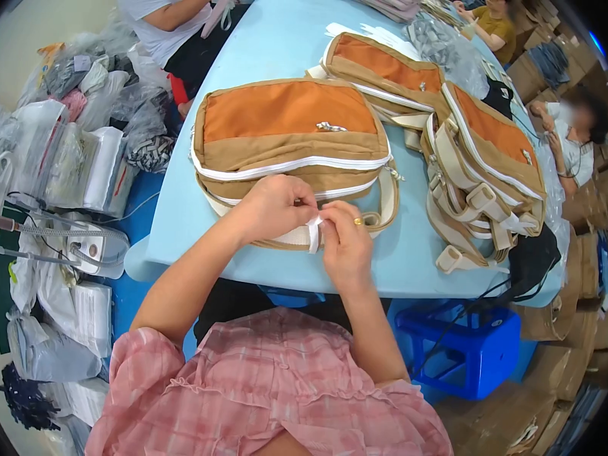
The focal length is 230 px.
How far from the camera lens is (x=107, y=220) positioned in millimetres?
988

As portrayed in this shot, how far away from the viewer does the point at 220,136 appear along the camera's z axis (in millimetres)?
286

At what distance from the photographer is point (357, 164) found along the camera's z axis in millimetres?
318

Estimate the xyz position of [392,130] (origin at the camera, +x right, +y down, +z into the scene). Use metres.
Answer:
(0.173, -0.187, 0.400)

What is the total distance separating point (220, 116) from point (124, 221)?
1128 millimetres

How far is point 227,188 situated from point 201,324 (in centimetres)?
40.6

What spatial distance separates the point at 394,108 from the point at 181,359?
21.28 inches

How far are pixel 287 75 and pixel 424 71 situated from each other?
0.327 m

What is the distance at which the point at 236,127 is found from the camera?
0.297 metres

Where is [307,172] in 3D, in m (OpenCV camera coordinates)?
(0.006, -0.079, 0.326)

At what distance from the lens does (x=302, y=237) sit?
32.1cm

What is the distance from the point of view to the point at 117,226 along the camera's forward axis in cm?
100.9

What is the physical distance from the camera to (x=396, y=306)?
1.144m

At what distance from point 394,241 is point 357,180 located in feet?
0.388

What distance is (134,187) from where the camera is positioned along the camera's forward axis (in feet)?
3.389

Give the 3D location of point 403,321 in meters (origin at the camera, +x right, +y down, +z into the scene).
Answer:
(0.516, 0.472, 1.048)

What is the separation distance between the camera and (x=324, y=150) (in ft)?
1.009
